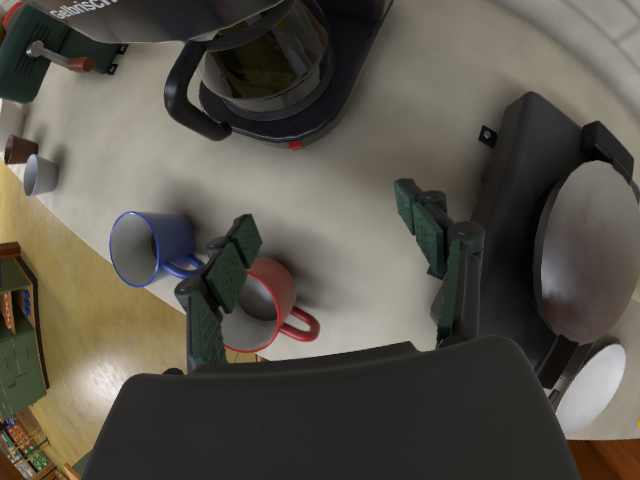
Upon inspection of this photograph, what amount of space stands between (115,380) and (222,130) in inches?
91.38

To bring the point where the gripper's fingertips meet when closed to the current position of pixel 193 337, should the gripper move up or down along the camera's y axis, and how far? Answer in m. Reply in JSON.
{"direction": "down", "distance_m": 0.046}

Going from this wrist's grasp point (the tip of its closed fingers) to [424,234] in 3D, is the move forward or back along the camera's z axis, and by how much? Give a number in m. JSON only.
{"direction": "back", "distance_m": 0.046}

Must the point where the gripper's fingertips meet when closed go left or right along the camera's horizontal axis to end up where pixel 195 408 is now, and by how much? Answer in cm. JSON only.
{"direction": "left", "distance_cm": 2.7}

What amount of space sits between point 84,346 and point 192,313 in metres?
2.520

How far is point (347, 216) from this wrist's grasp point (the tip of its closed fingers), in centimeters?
13.0

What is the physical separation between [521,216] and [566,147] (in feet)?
0.335

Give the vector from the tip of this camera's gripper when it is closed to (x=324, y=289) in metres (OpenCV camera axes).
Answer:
(0.002, 0.067, 0.137)

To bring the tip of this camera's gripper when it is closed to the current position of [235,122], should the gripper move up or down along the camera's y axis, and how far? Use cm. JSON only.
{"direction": "up", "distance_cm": 11.5}

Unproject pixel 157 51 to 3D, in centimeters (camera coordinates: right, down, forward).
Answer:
(-25.8, -30.0, 30.8)

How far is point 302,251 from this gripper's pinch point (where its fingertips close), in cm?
14.0

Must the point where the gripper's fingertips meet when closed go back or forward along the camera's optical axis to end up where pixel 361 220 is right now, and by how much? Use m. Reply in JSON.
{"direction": "forward", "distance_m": 0.125}

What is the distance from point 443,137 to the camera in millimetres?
274

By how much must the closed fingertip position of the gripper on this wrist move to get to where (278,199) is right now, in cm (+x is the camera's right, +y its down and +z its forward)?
(-5.0, -3.5, 13.4)

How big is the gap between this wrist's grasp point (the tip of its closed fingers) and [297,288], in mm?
158

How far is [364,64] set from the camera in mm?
252

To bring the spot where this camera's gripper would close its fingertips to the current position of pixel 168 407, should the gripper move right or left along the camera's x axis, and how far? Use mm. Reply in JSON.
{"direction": "left", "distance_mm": 33}

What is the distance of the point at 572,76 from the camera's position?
0.759ft

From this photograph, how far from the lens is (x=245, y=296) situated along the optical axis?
31.4cm

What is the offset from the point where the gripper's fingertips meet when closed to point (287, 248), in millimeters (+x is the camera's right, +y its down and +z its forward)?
(-40, 21, 138)
